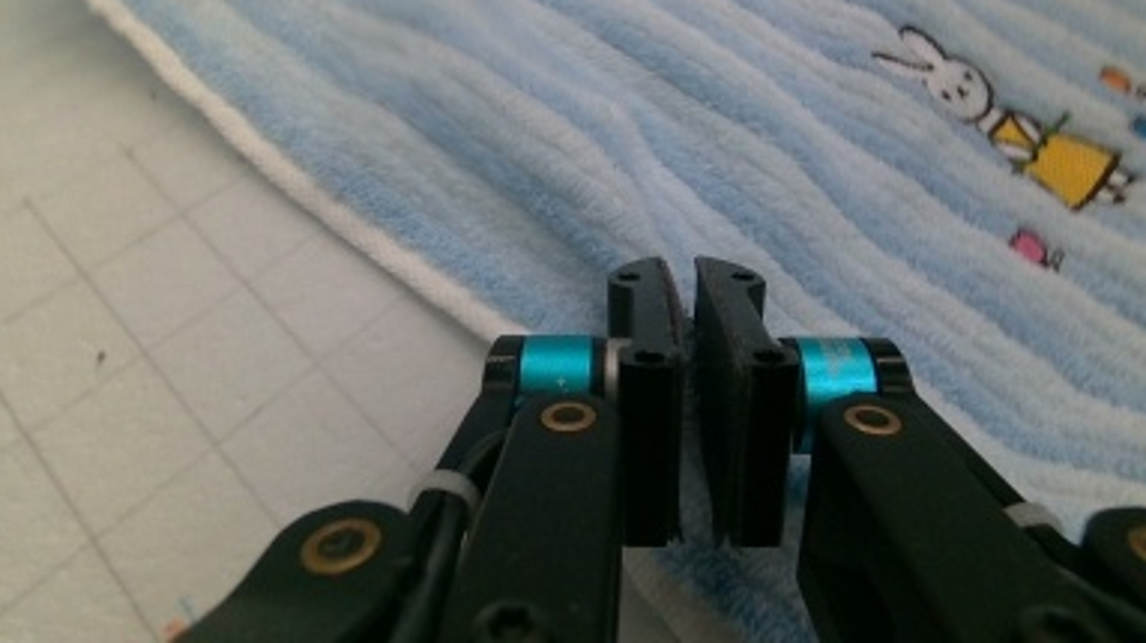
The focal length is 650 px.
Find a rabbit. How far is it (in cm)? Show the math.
Location: (1072, 168)
Edge pixels: (916, 63), (1123, 200)
Apparent size = √((1123 − 916)² + (200 − 63)²) = 248 px
True size ≈ 5.5 cm
Depth = focal length × true size / apparent size = 650 × 5.5 / 248 = 14.4 cm
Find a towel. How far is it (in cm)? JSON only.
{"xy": [914, 115], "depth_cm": 15.1}
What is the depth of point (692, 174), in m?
0.14
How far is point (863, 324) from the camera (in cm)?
12.1
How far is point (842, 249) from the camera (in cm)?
13.0
